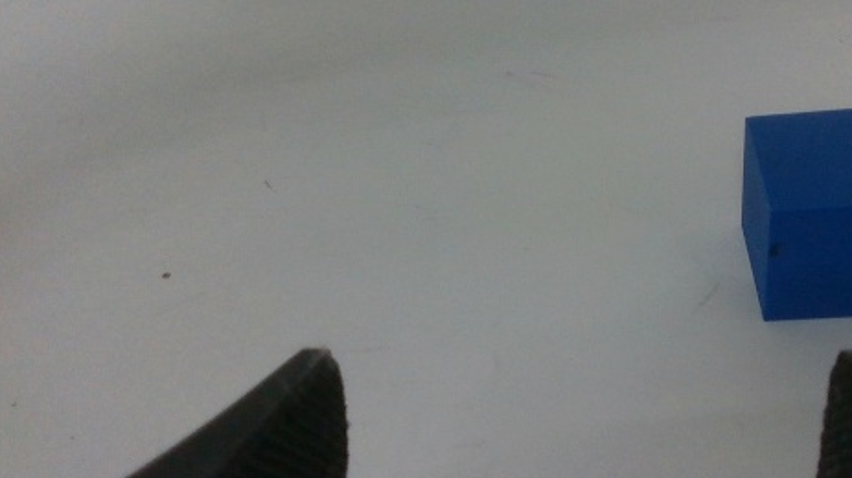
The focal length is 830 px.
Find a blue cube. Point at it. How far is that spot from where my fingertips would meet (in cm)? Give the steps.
Where the fingertips would meet: pixel (587, 403), depth ≈ 11.9 cm
Blue cube: pixel (841, 212), depth ≈ 25.5 cm
Forward = object depth - fingertip depth = 25.5 - 11.9 = 13.6 cm
Right of the fingertips ≈ 8.5 cm
Down from the fingertips ≈ -2.2 cm
Distance = sqrt(forward^2 + right^2 + down^2) = sqrt(13.6^2 + 8.5^2 + (-2.2)^2) = 16.2 cm
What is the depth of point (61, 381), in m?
0.303
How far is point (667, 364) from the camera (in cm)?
27.7
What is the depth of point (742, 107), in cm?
38.6
